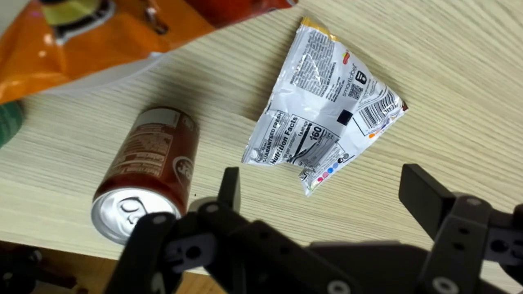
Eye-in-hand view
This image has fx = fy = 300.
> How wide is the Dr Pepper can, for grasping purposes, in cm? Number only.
5.6
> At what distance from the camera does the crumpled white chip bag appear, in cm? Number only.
24.3
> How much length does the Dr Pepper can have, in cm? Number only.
11.2
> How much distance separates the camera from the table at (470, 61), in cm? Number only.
25.8
